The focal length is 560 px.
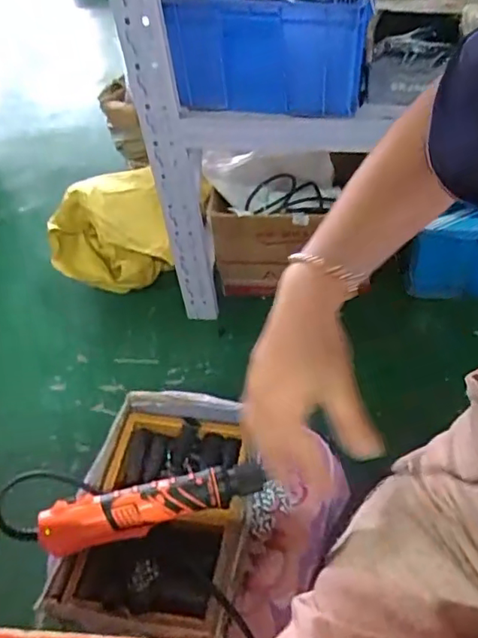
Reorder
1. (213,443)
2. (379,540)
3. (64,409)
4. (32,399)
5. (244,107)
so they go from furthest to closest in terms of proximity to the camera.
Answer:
(32,399), (64,409), (244,107), (213,443), (379,540)

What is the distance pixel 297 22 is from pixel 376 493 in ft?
2.559

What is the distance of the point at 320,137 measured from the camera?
1.028 meters

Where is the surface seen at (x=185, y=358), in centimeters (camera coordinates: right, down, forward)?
(-14.1, 10.2, 155.1)

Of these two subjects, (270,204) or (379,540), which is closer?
(379,540)

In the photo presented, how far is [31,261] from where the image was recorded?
6.385ft

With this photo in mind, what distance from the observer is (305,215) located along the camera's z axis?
51.14 inches

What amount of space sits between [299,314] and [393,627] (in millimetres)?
207

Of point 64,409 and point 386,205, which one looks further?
point 64,409

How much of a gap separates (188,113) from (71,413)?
2.399ft

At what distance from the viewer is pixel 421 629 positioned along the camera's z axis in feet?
1.182

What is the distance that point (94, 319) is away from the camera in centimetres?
156.8

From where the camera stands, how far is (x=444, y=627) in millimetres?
358

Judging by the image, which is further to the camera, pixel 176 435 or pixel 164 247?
pixel 164 247

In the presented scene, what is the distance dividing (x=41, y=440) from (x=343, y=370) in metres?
1.072

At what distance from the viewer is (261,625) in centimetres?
59.2

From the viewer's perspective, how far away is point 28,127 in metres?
2.251

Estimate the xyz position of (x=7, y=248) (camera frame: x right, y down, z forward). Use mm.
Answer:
(-773, -243, 1940)

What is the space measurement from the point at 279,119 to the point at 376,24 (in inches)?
13.34

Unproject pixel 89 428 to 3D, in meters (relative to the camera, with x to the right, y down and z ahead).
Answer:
(-0.338, 0.246, 1.334)

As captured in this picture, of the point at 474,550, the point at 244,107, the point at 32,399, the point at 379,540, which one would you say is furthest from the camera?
the point at 32,399

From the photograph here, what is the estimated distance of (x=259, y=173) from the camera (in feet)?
4.578

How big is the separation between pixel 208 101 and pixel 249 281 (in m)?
0.553
